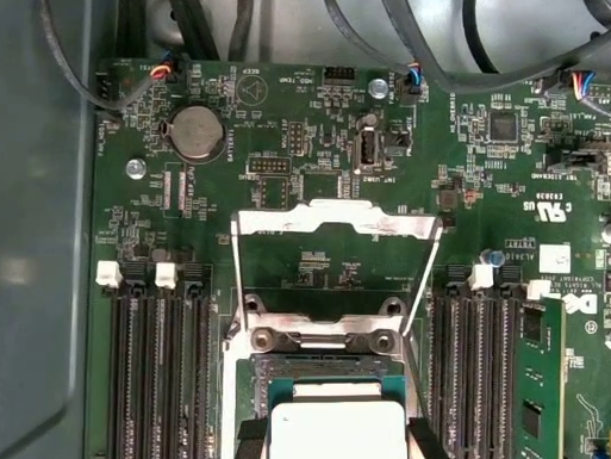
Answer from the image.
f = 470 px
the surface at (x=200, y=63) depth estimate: 189 millimeters
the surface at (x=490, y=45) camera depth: 208 millimeters
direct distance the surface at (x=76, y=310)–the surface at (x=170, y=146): 71 millimeters
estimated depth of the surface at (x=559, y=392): 155 millimeters
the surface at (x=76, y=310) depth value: 175 millimeters
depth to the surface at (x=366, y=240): 187 millimeters
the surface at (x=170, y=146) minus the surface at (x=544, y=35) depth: -28 millimeters
